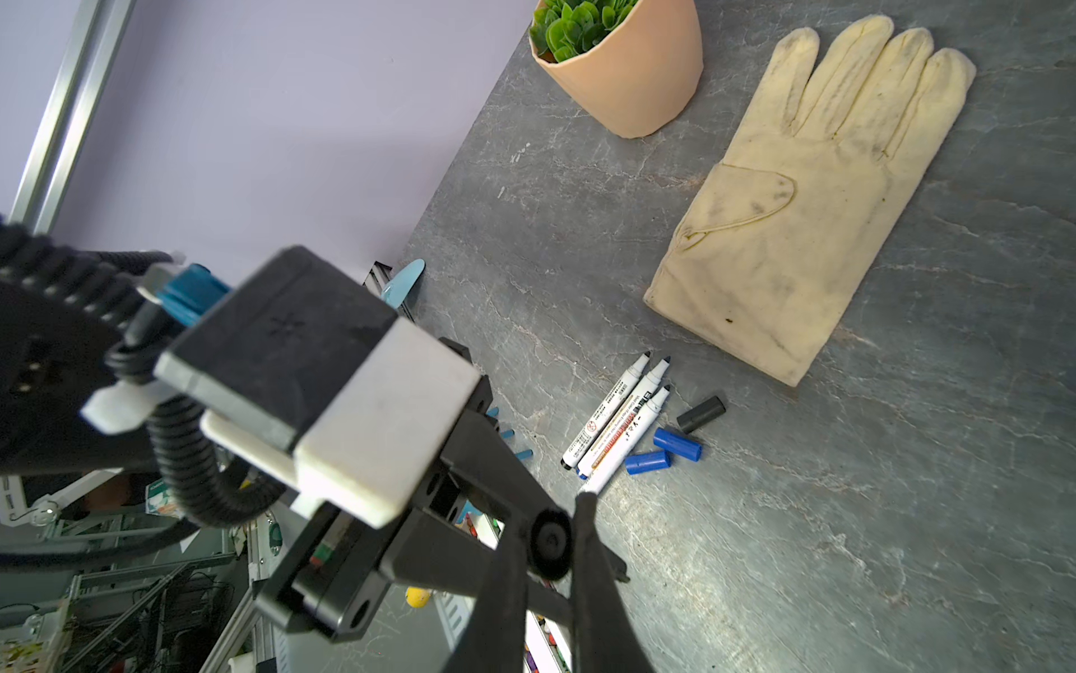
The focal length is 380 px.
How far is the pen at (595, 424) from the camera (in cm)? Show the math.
Actual size ≈ 12.3 cm
Edge pixels: (563, 467), (650, 351)
Size in pixels = √((650 − 563)² + (467 − 351)²) = 145 px
Depth = focal length × actual size ÷ size in pixels = 380 × 12.3 ÷ 145 = 32.2 cm
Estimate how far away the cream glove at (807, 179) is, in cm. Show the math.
Actual size ≈ 13.2 cm
Edge pixels: (733, 137), (891, 227)
Size in pixels = √((891 − 733)² + (227 − 137)²) = 182 px
Depth = focal length × actual size ÷ size in pixels = 380 × 13.2 ÷ 182 = 27.6 cm
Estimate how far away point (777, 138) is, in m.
0.30
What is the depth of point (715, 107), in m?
0.35
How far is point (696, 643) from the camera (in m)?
0.26
